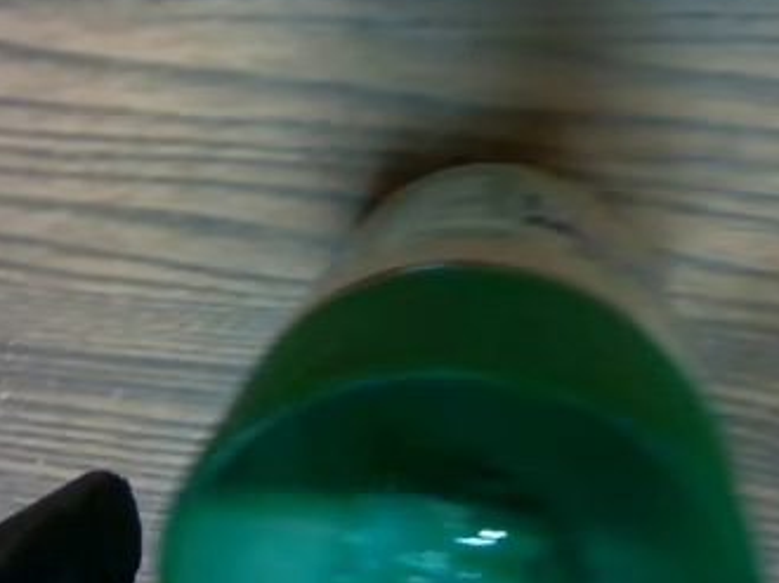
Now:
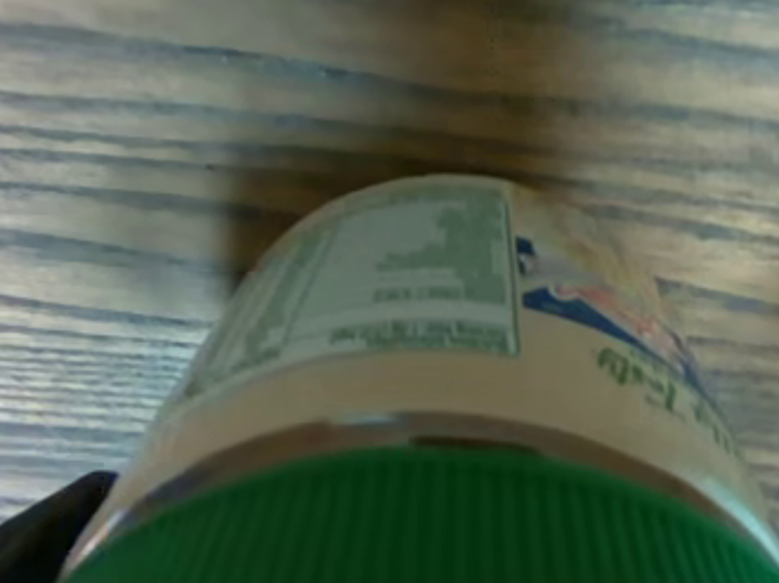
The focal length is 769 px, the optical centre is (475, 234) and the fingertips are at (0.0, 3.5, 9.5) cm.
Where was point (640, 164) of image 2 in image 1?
[633, 159]
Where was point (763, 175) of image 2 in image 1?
[724, 166]
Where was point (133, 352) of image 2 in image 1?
[262, 305]
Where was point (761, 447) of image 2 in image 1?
[737, 384]
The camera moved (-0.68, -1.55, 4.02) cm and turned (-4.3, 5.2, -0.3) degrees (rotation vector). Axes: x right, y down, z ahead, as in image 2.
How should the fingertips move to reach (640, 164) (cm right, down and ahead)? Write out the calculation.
In image 1: (633, 159)
Lens distortion: small
Corrected for the turn = (633, 159) rotated by (4.3, -5.2, 0.3) degrees = (563, 102)
Shift in x = 563 - 640 = -77 px
Pixels from centre = 563 - 475 = 88 px
Depth = (focal length * move right - pixels from centre * move ahead) / shift = (769 * (-0.68) - 88 * 4.02) / (-77) = (-522.92 - 353.76) / (-77) = -876.68 / (-77) = 11.4 cm
Right of the camera = (x - centre x) * depth / focal length = (640 - 475) * 11.4 / 769 = 2.4 cm
Down from the camera = (y - centre y) * depth / focal length = (164 - 234) * 11.4 / 769 = -1.0 cm
Offset = (right, down, depth) - fingertips = (2.4, -1.0, 11.4) - (0.0, 3.5, 9.5) = (2.4, -4.5, 1.9) cm
Between the fingers? no
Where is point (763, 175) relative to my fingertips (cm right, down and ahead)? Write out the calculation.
In image 1: (724, 166)
Lens distortion: small
Corrected for the turn = (724, 166) rotated by (4.3, -5.2, 0.3) degrees = (651, 111)
Shift in x = 651 - 763 = -112 px
Pixels from centre = 651 - 475 = 176 px
Depth = (focal length * move right - pixels from centre * move ahead) / shift = (769 * (-0.68) - 176 * 4.02) / (-112) = (-522.92 - 707.52) / (-112) = -1230.44 / (-112) = 11.0 cm
Right of the camera = (x - centre x) * depth / focal length = (763 - 475) * 11.0 / 769 = 4.1 cm
Down from the camera = (y - centre y) * depth / focal length = (175 - 234) * 11.0 / 769 = -0.8 cm
Offset = (right, down, depth) - fingertips = (4.1, -0.8, 11.0) - (0.0, 3.5, 9.5) = (4.1, -4.3, 1.5) cm
Between the fingers? no
